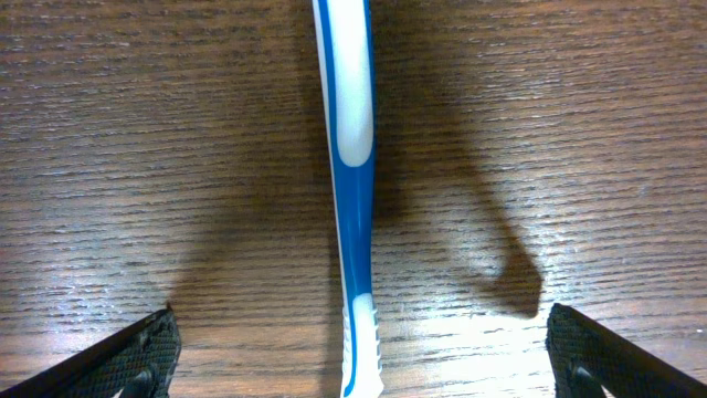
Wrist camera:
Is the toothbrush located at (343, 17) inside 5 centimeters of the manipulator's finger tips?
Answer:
No
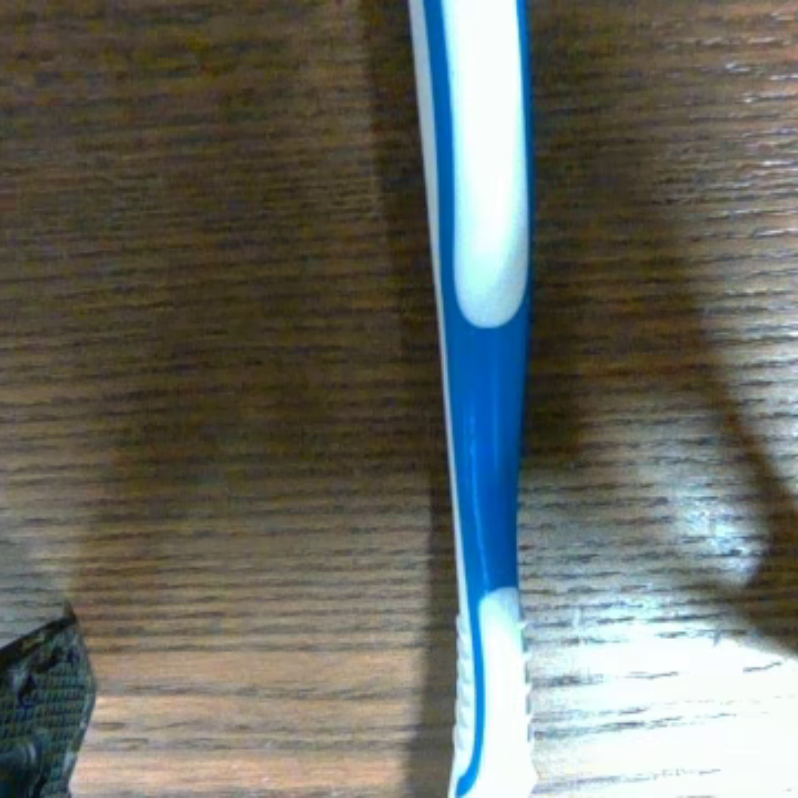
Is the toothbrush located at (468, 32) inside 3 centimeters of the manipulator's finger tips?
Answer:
No
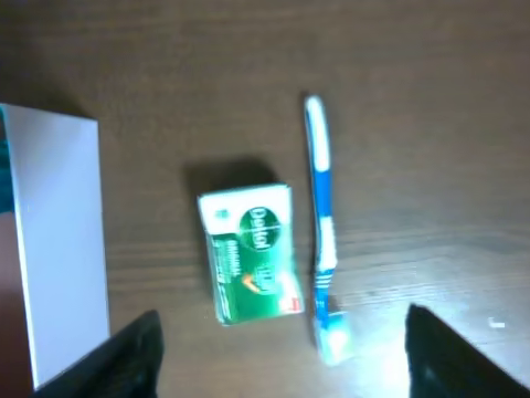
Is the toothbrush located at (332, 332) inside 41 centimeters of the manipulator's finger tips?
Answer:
Yes
